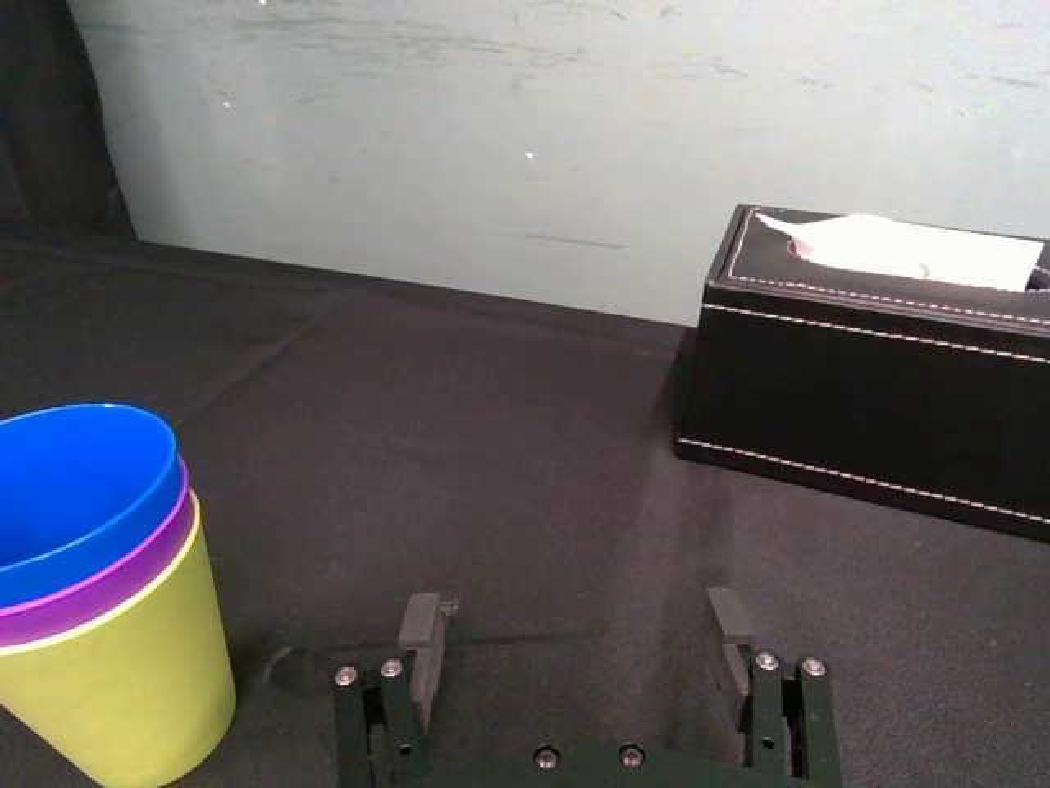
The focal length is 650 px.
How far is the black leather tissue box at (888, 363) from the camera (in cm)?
29.3
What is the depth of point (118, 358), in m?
0.409
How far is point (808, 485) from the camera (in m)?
0.311
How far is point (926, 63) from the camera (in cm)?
54.0
